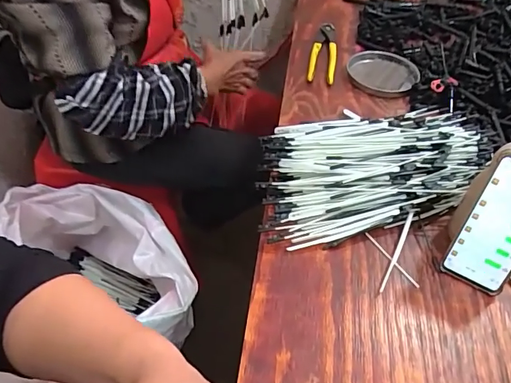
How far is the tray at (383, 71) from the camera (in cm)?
81.2
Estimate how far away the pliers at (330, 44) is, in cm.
83.1
